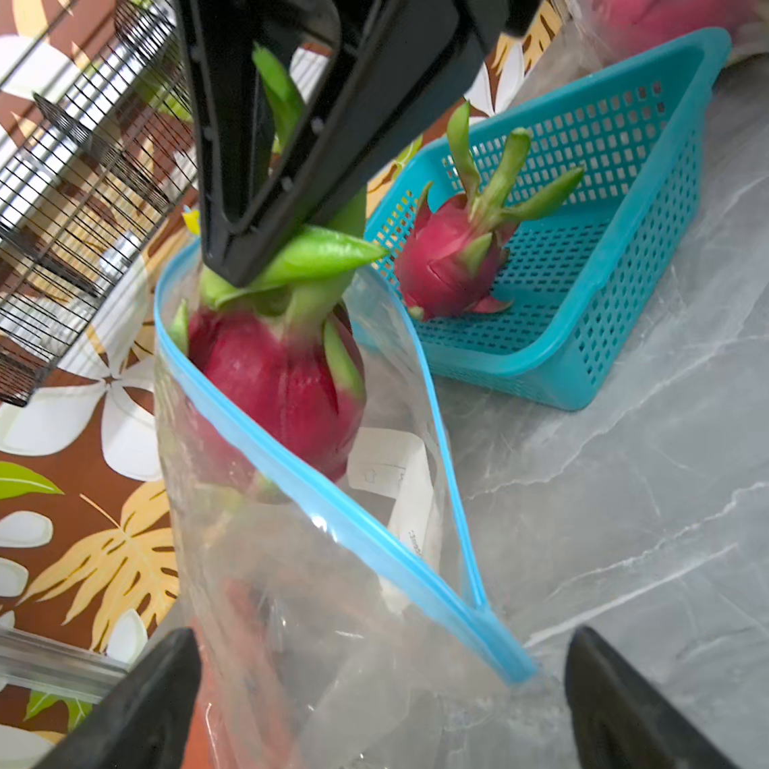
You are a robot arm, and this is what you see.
Query: Where would you grab the teal basket @ (x=620, y=122), its left or right side, to pull it out toward the nearest side edge of the image?
Result: Right.
Query: If the camera image were accidentally flipped horizontally twice, which side of the gripper would the dragon fruit @ (x=450, y=262) be on, left or right?
Result: Right.
